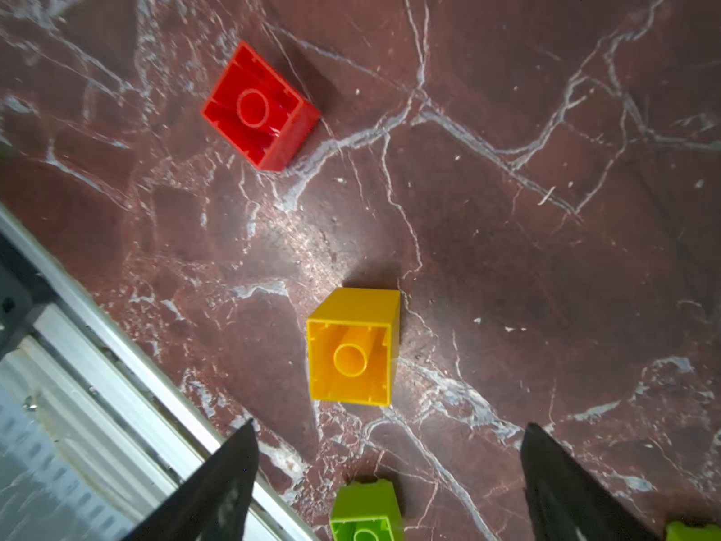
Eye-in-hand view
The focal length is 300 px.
How far ahead, along the approach direction, is the red lego brick from the gripper fingers, in cm?
=> It's 7.2 cm.
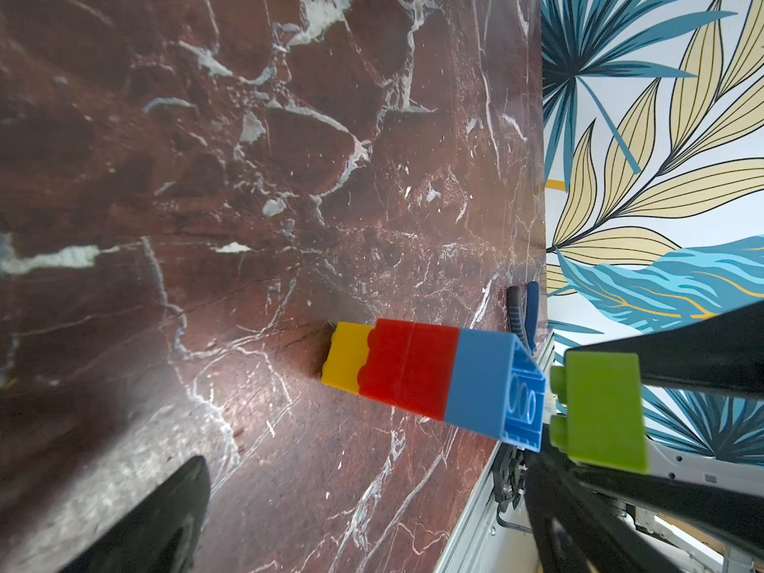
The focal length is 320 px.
How far ahead, along the approach direction, is the blue block at pixel (497, 378) from the gripper fingers, in cm?
=> It's 1.8 cm.
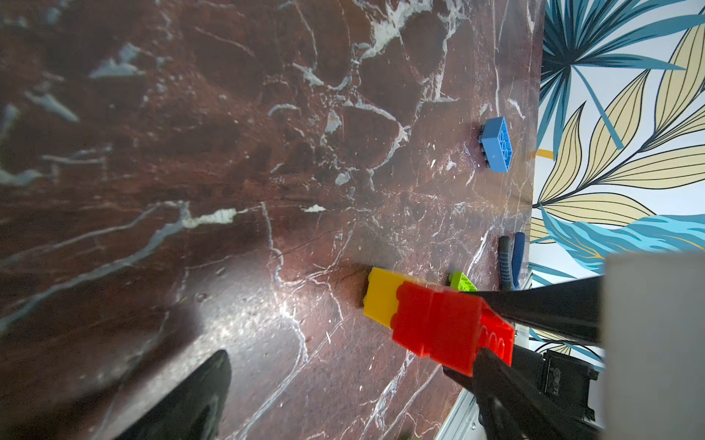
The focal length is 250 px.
How far ahead, along the approach direction, is the blue block from the gripper fingers, in cm?
=> It's 24.7 cm.
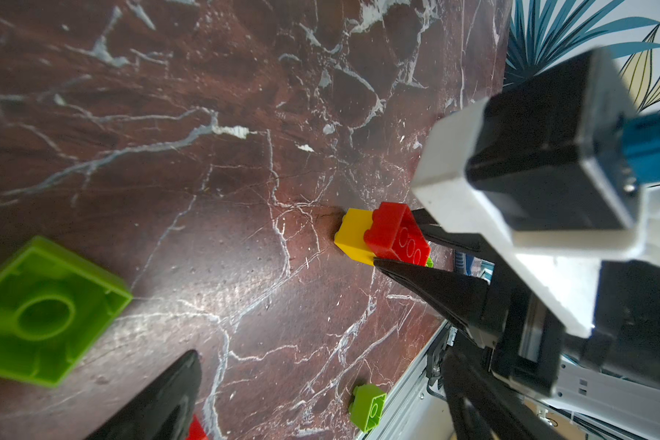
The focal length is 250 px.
How far ahead, along the approach direction, is the yellow brick at pixel (358, 217) from the gripper fingers, in cm?
=> It's 11.4 cm.
